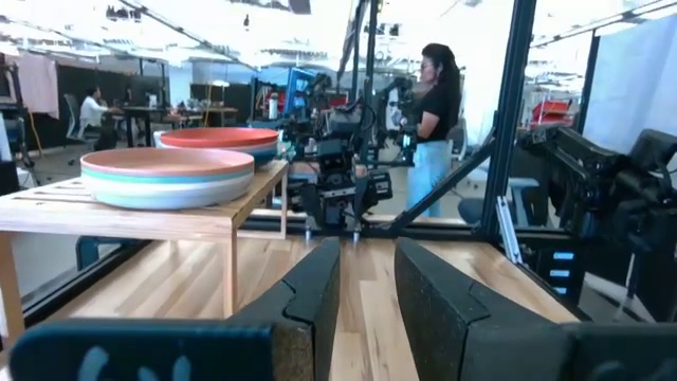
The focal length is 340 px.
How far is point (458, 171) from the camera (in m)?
0.76
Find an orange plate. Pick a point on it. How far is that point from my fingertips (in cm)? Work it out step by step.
Where the fingertips would meet: pixel (372, 253), depth ≈ 11.0 cm
Orange plate: pixel (217, 142), depth ≈ 50.9 cm
Forward = object depth - fingertip depth = 50.9 - 11.0 = 39.9 cm
Right of the fingertips ≈ -19.4 cm
Down from the fingertips ≈ -9.5 cm
Distance = sqrt(forward^2 + right^2 + down^2) = sqrt(39.9^2 + (-19.4)^2 + (-9.5)^2) = 45.4 cm
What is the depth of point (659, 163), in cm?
64.0
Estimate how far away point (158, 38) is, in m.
4.34
